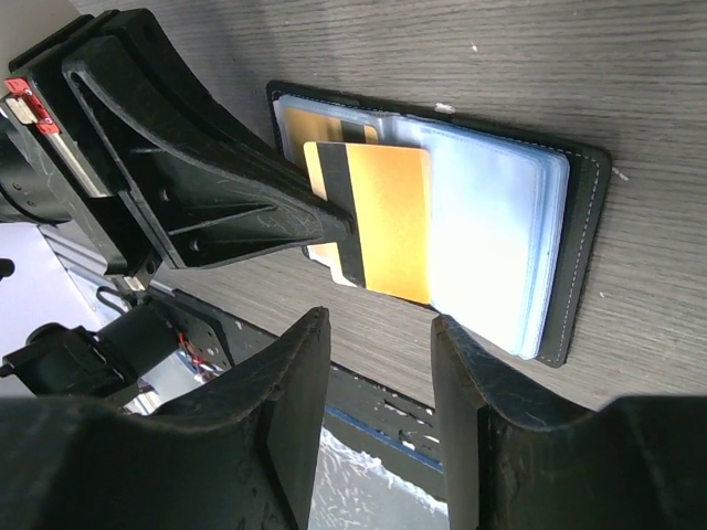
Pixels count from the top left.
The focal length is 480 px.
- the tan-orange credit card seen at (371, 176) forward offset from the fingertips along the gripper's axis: 3 inches
